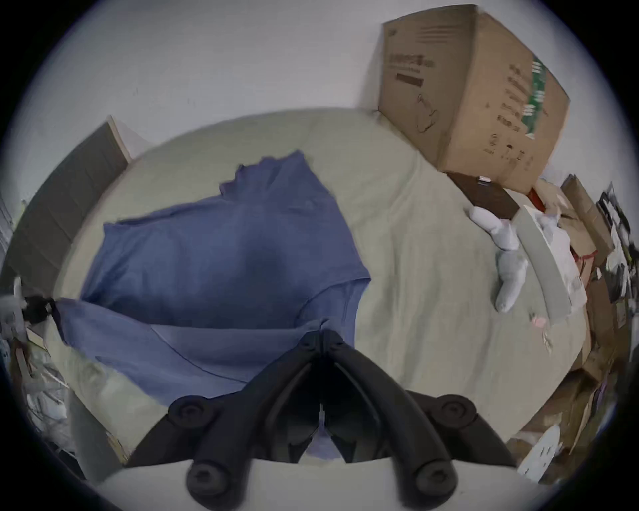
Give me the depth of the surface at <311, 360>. The camera is 8 centimeters from the surface at <311, 360>.
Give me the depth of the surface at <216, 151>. The camera is 49 centimeters from the surface at <216, 151>.
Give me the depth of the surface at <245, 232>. The camera is 28 centimeters from the surface at <245, 232>.
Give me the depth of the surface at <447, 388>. The camera is 16 centimeters from the surface at <447, 388>.
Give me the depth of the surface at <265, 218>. The camera is 29 centimeters from the surface at <265, 218>.
